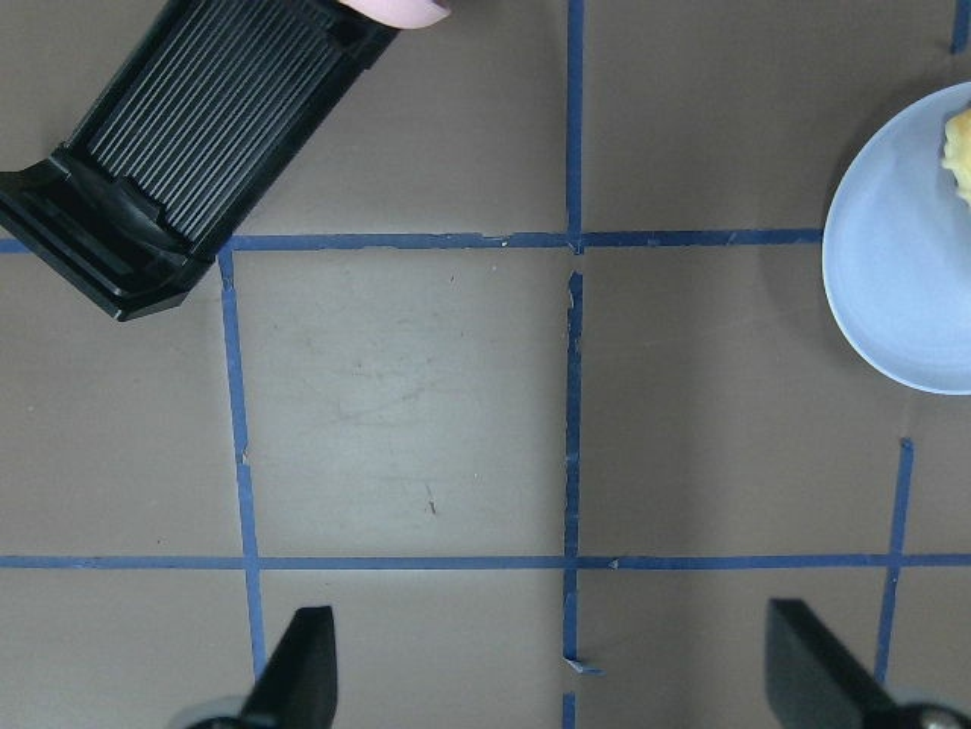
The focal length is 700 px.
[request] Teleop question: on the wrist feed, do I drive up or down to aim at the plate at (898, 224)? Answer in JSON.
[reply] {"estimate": "up"}
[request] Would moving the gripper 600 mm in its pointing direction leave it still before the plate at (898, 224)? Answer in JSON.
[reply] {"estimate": false}
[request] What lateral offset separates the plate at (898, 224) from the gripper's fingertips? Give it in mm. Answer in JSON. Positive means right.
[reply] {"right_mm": 258}
